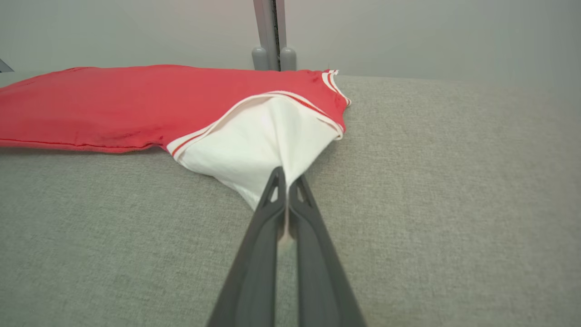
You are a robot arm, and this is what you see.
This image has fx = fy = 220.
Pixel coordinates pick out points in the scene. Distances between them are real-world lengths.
The distance of the point at (324,154) from the point at (380,184) is about 53mm.
The depth of the point at (324,154) is 199mm.
The point at (381,75) and the point at (410,314) are 530mm apart.
The depth of the point at (82,137) is 216mm.
The distance from the camera to the point at (192,23) is 513mm.
Along the camera's viewing axis, the point at (410,314) is 131mm out.
